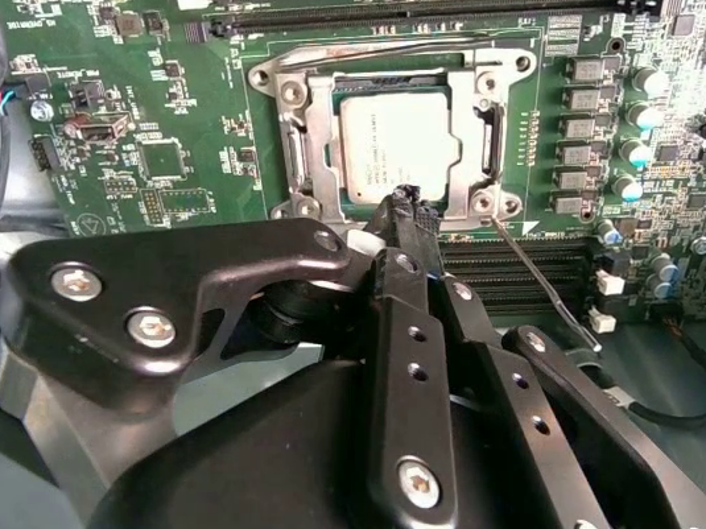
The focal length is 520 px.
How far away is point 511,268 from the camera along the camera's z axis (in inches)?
8.90

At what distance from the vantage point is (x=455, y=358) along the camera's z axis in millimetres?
106

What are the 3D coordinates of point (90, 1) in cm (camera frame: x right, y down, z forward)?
(-9.1, -9.1, 18.0)

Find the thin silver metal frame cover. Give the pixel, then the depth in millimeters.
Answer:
[327,156], 198 millimeters

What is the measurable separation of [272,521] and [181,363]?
0.02m

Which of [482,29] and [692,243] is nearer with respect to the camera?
[482,29]

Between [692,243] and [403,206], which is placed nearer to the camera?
[403,206]

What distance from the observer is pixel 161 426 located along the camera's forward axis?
7.2 centimetres

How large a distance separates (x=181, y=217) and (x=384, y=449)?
0.587 ft

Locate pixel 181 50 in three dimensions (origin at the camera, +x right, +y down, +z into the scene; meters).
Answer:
(-0.062, -0.077, 0.187)

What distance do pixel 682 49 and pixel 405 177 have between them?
0.347ft

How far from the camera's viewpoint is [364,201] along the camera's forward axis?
0.671 ft

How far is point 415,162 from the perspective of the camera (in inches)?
7.71

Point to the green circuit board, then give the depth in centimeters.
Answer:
(143, 141), 20.6 centimeters

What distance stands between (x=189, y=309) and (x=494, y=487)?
5.3cm

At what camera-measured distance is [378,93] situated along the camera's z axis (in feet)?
0.61

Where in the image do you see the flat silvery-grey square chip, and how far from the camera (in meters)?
(395,141), 0.192 meters

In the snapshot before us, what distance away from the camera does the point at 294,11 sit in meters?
0.18

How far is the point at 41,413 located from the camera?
7.2 cm

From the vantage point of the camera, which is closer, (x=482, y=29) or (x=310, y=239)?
(x=310, y=239)
